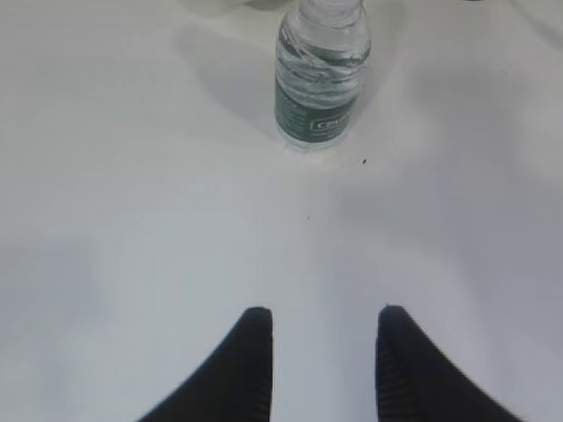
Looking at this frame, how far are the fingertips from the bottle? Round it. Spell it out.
Twenty-two centimetres.
